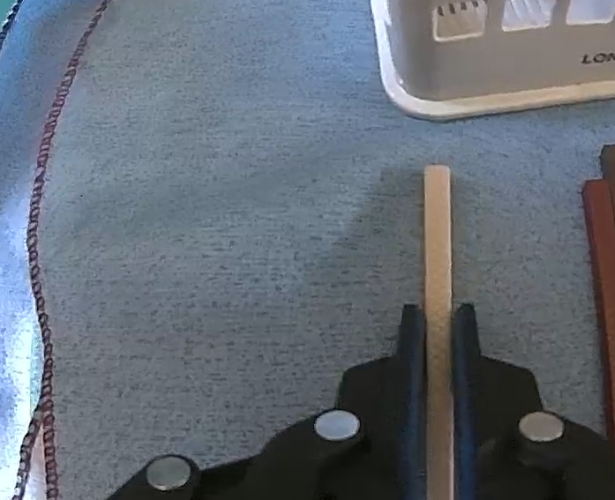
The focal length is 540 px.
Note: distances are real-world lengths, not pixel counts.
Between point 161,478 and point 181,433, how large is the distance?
5.1cm

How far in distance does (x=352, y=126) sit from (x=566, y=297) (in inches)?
2.90

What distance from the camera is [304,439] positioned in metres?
0.082

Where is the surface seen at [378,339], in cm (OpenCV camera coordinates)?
(1.6, 2.1, 12.7)

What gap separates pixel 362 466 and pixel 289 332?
54mm

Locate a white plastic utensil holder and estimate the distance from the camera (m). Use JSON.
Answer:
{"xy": [529, 60], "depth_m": 0.128}

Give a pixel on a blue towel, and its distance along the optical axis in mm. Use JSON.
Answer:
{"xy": [237, 148], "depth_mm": 148}

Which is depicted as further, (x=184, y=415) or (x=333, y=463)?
(x=184, y=415)

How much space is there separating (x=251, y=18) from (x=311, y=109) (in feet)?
0.136

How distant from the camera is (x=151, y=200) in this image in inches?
5.63

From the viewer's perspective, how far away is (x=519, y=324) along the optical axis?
0.399 ft

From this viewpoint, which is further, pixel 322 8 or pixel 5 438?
pixel 322 8

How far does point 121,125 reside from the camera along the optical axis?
5.93 inches

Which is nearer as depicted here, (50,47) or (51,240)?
(51,240)

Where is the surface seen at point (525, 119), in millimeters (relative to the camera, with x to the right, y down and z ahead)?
(61, -37, 142)

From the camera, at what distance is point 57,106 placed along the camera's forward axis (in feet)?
0.496

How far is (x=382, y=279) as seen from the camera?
0.132m

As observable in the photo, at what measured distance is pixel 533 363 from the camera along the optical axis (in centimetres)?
11.8

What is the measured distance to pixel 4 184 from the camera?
159mm
